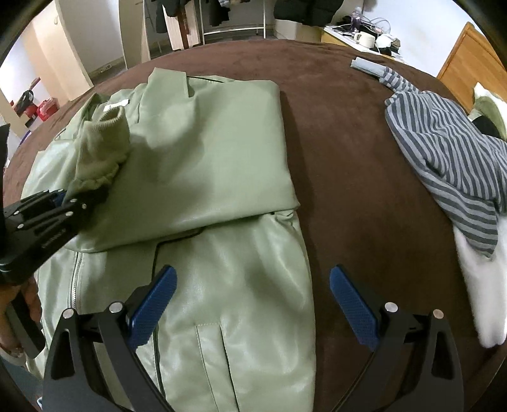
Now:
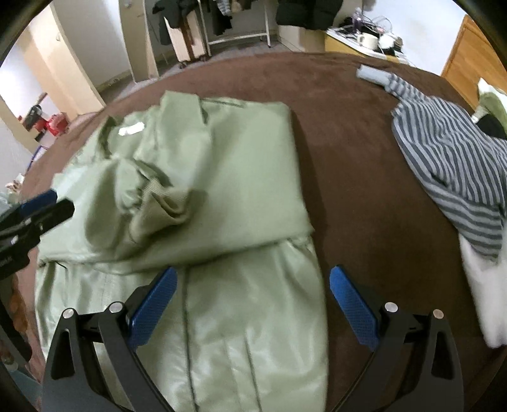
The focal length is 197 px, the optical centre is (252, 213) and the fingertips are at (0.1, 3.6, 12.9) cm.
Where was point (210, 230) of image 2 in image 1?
[187, 204]
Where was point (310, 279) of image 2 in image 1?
[295, 260]
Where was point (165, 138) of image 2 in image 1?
[149, 112]
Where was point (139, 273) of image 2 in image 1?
[108, 251]
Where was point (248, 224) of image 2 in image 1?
[228, 197]
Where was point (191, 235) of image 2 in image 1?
[166, 209]
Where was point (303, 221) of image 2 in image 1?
[288, 194]
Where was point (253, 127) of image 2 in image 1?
[240, 101]
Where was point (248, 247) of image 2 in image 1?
[226, 221]
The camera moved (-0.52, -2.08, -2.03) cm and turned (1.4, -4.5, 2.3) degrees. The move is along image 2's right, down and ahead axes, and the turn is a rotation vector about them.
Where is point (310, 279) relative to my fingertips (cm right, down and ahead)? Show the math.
Match in image 1: (295, 260)
Lens distortion: too large to triangulate
Estimated depth ≈ 17.7 cm
Right of the camera ≈ 5.6 cm
Down from the camera ≈ 6.4 cm
From the fingertips = (right, down, depth) - fingertips = (5.6, 6.4, 17.7) - (0.1, 3.6, 12.9) = (5.5, 2.8, 4.8) cm
If I closed now, would that point be between the fingertips? no
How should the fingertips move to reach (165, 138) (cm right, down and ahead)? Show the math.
Match in image 1: (149, 112)
Lens distortion: too large to triangulate
Estimated depth ≈ 27.0 cm
Right of the camera ≈ -13.6 cm
Down from the camera ≈ -11.8 cm
From the fingertips = (right, down, depth) - fingertips = (-13.6, -11.8, 27.0) - (0.1, 3.6, 12.9) = (-13.7, -15.4, 14.1) cm
If I closed now, would that point be between the fingertips? no
